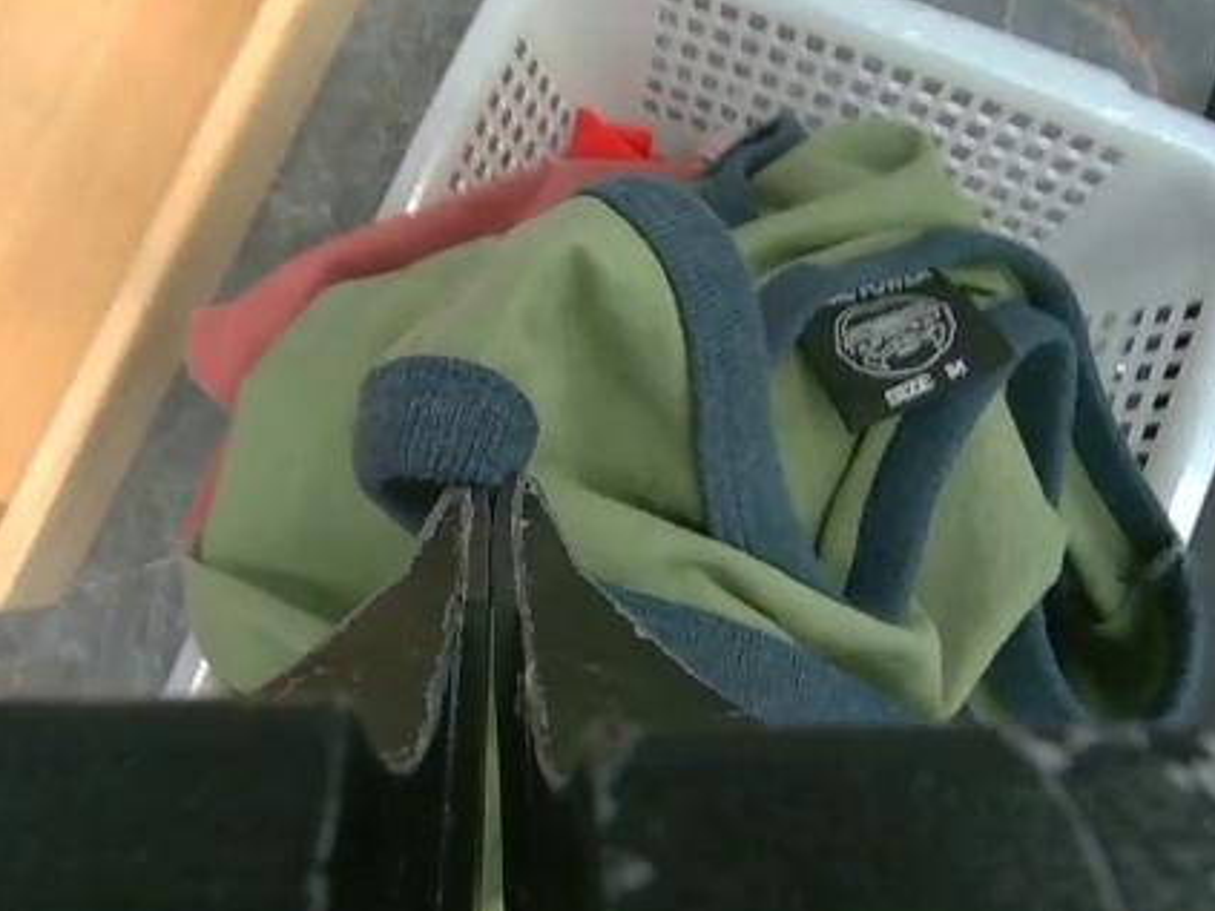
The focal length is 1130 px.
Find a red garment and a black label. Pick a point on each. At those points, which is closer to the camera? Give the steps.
Red garment: pixel (234, 334), depth ≈ 32.0 cm
Black label: pixel (897, 343), depth ≈ 24.8 cm
Comparison: 24.8 < 32.0
Closer: black label
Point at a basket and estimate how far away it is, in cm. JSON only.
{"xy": [636, 18], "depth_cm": 41.2}
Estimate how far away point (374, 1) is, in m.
0.50
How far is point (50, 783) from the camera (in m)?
0.03
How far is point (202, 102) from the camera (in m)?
0.49
